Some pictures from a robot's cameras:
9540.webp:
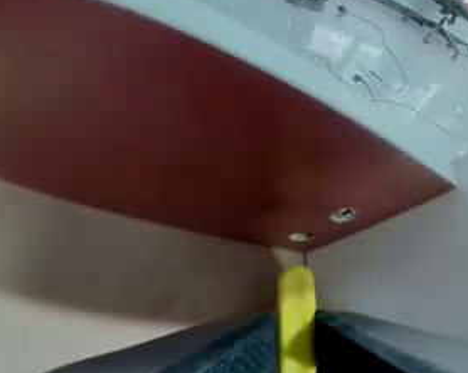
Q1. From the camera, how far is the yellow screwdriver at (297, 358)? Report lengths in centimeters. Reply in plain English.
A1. 10.0 cm from the camera.

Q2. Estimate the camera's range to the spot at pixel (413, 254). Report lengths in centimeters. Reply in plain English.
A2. About 7.7 cm.

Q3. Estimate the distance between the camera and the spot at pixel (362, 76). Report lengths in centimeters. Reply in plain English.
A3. The depth is 115.6 cm.

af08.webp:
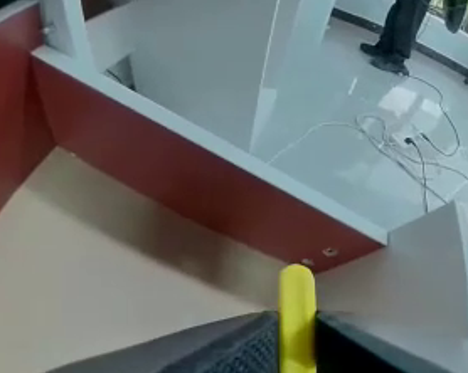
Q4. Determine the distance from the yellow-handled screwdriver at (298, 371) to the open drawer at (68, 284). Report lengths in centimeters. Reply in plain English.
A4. approx 18.0 cm

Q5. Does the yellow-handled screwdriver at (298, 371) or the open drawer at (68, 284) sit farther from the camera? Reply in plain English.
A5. The open drawer lies farther out.

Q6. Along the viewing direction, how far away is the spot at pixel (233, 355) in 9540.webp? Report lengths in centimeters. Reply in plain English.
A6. The camera is 7.5 cm from the spot at pixel (233, 355) in 9540.webp.

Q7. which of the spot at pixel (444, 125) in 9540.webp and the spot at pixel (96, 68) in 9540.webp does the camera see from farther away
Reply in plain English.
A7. That's the spot at pixel (444, 125) in 9540.webp.

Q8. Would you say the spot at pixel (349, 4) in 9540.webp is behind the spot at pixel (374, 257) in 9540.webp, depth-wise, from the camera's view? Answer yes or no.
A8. Yes

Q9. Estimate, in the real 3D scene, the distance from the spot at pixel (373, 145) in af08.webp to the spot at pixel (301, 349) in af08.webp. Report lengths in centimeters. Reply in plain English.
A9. 119.2 cm or so.

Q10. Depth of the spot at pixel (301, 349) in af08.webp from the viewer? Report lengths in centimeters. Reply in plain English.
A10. 10.0 cm or so.

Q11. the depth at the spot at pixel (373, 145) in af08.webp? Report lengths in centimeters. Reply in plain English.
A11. I'd estimate 107.9 cm.

